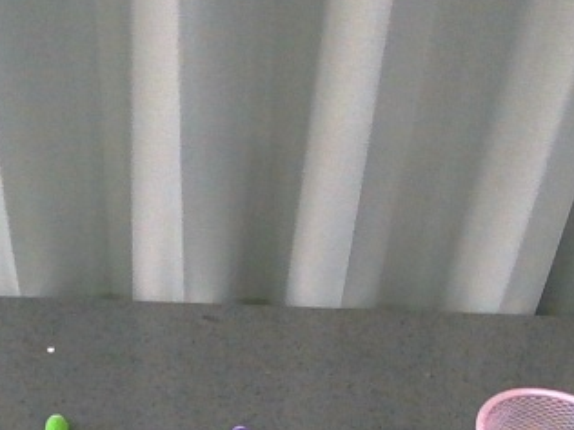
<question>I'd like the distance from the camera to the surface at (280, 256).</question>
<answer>About 69.0 centimeters.</answer>
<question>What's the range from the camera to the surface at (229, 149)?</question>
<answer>About 61.4 centimeters.</answer>
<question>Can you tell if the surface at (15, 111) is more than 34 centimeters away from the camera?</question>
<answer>Yes.</answer>
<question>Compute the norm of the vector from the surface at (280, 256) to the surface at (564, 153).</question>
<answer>About 25.6 centimeters.</answer>
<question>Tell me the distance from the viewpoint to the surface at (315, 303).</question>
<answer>About 68.3 centimeters.</answer>
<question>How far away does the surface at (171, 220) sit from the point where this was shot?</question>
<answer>About 61.7 centimeters.</answer>
